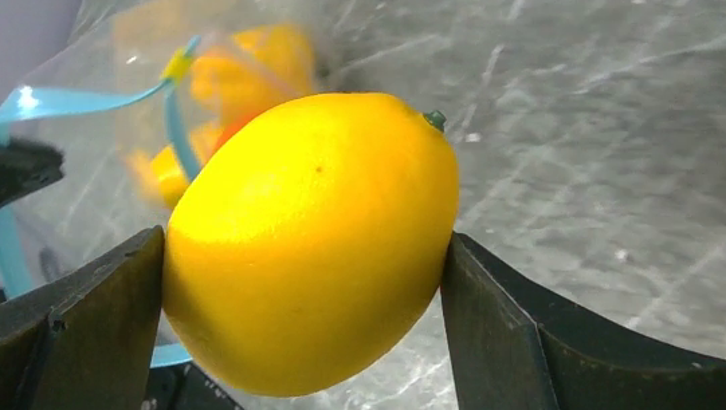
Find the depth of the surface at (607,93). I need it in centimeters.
It's roughly 33.8 centimeters from the lens.
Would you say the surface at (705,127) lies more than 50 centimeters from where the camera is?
no
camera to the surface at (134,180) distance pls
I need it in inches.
Close to 21.7 inches.
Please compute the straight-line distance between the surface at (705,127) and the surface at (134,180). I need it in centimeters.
approx 46.7 centimeters
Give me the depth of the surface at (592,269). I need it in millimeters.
Depth: 333 millimeters.
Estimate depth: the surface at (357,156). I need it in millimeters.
Its depth is about 126 millimeters.
